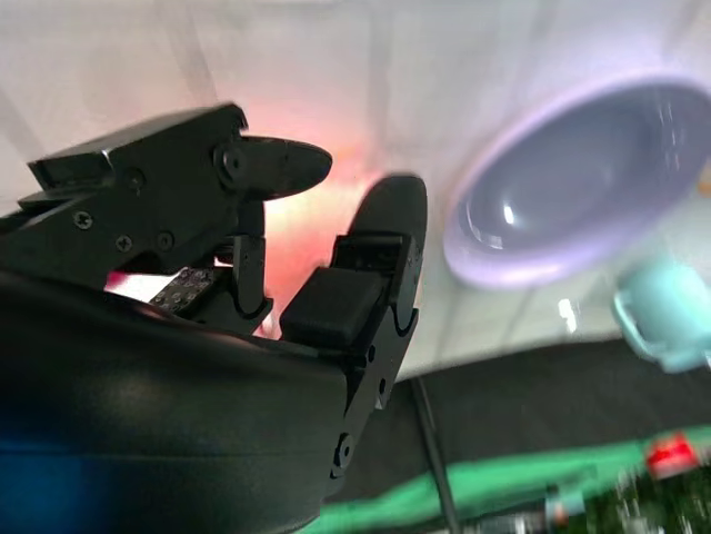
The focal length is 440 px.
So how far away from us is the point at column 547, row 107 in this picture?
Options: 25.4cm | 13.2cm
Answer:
25.4cm
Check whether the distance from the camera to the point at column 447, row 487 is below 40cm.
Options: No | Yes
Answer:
No
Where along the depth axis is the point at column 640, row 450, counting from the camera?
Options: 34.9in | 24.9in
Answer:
34.9in
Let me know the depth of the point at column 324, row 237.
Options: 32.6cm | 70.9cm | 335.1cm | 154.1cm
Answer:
32.6cm
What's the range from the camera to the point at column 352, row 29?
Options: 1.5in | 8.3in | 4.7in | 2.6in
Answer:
8.3in
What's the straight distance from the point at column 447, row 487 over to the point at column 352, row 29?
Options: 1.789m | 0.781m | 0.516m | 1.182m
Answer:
0.781m
